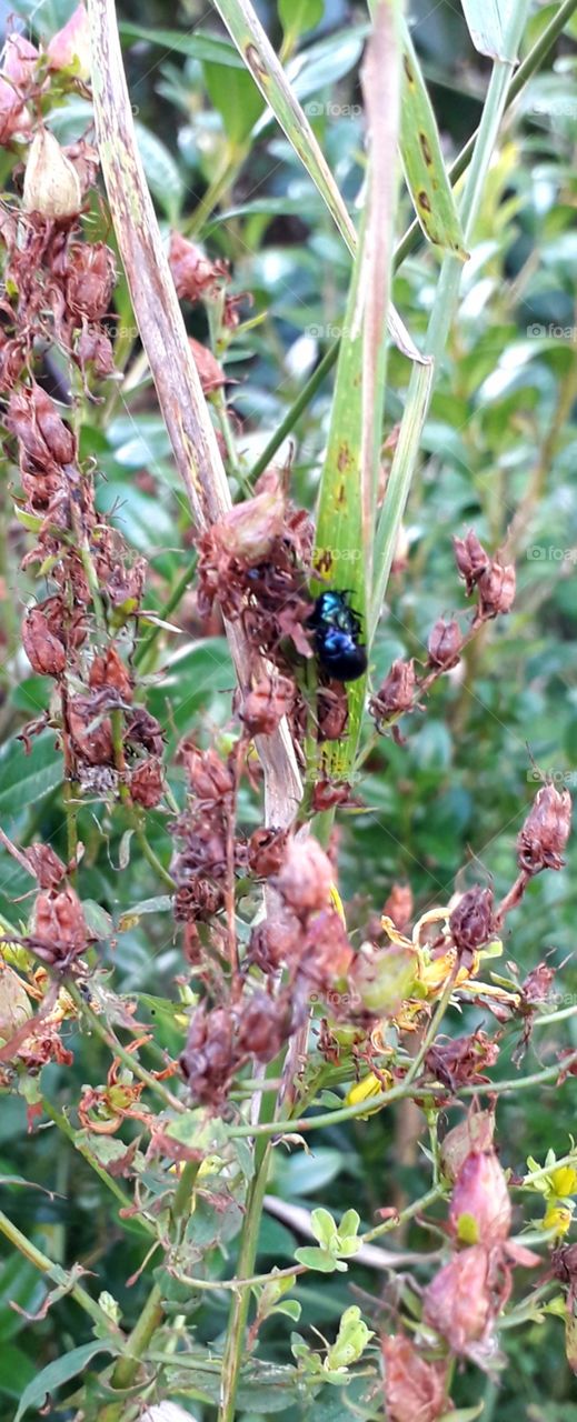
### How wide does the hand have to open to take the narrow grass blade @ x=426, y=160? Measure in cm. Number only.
0.3

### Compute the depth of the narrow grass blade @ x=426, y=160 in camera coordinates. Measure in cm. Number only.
17.6

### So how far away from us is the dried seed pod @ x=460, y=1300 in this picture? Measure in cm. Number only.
15.1

